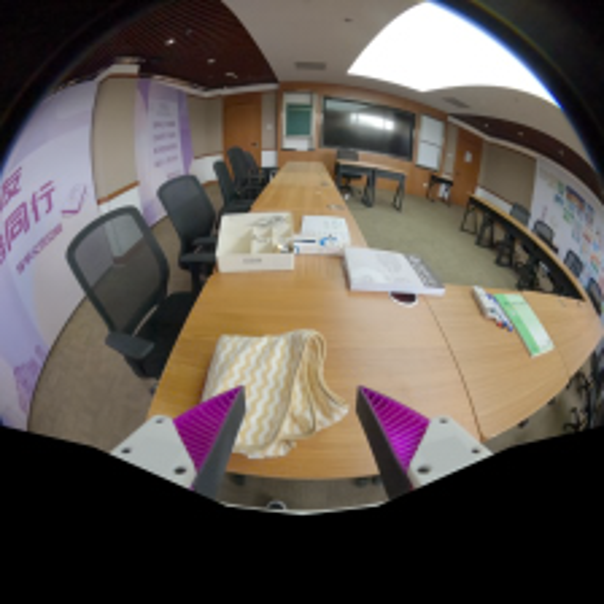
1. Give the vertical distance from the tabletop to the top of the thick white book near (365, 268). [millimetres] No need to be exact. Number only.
27
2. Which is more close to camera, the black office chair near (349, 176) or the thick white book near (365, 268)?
thick white book
